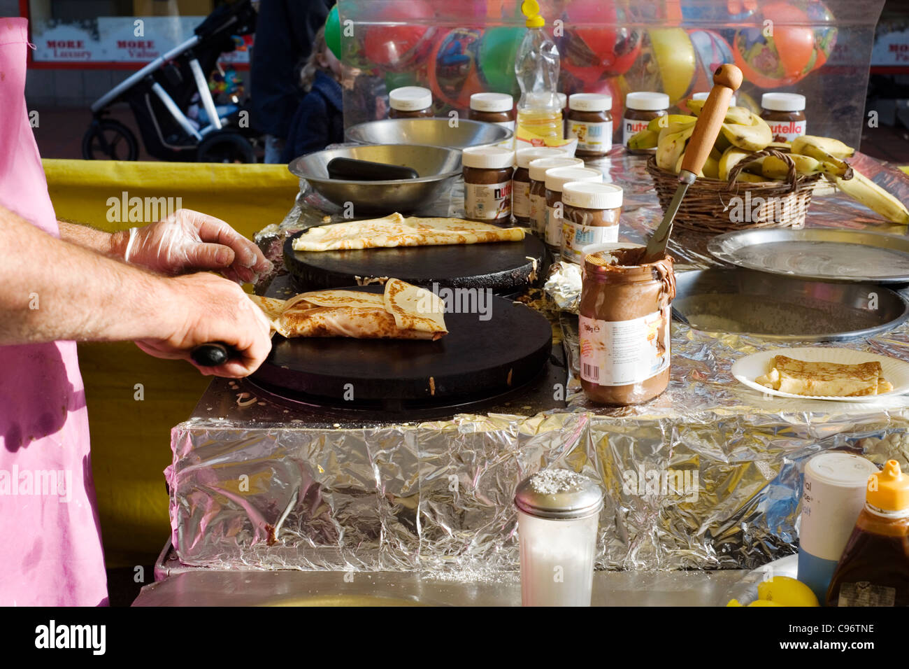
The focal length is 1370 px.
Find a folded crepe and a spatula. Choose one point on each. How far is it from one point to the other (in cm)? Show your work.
Folded crepe: at (402, 233), depth ≈ 216.5 cm
Spatula: at (696, 152), depth ≈ 170.8 cm
Gap across the image ≈ 39.1 cm
Depth gap = 216.5 - 170.8 = 45.7 cm
Total distance = √(gap across the image² + depth gap²) = √(39.1² + 45.7²) = 60.1 cm
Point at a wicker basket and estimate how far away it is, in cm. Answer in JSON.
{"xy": [738, 199], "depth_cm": 223.9}
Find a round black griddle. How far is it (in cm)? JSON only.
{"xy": [417, 360], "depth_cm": 169.5}
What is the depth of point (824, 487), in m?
1.486
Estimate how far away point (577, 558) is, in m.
1.483
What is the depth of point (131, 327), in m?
1.521
